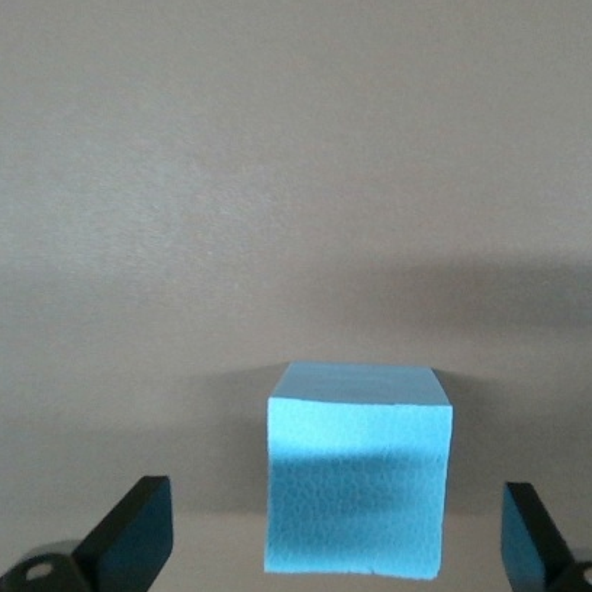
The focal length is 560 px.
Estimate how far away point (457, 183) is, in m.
0.232
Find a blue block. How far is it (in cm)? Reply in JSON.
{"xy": [356, 469], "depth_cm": 17.3}
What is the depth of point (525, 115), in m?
0.230
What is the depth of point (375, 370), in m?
0.225
